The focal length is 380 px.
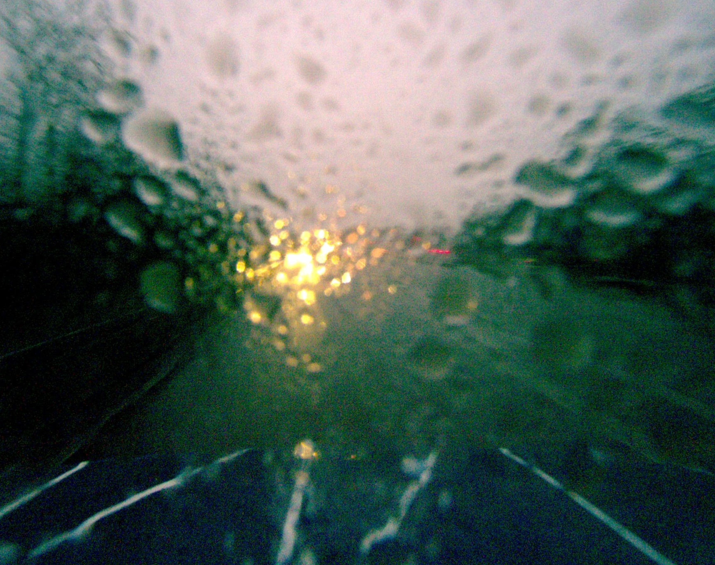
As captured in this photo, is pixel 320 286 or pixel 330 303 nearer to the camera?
pixel 330 303

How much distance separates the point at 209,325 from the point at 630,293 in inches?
594

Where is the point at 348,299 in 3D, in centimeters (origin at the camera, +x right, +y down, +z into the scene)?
(-42, 55, 1301)

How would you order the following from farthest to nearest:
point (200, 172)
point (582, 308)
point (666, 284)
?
point (200, 172), point (666, 284), point (582, 308)

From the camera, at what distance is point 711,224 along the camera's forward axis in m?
32.7

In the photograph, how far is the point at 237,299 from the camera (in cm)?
1330

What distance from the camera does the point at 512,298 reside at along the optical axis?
42.8ft

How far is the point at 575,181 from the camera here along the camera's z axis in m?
47.6

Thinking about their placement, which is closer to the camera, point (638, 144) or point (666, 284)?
point (666, 284)

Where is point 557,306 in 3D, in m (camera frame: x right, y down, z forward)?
(5.54, 0.64, 11.69)

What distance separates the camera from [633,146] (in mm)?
48173

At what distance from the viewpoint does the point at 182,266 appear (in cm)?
2764

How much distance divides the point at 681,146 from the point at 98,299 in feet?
204

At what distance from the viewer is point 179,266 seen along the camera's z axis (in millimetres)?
26485

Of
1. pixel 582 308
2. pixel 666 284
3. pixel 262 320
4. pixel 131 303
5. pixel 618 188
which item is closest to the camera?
pixel 262 320

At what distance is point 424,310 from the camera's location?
10.4m

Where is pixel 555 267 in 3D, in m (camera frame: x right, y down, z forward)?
(10.65, -0.88, 22.55)

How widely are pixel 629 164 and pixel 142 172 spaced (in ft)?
173

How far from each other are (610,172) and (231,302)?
5061 centimetres

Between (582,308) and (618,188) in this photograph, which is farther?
(618,188)

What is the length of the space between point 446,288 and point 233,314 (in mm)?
9133

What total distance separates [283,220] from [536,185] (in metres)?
82.2

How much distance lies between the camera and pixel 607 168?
51.7m
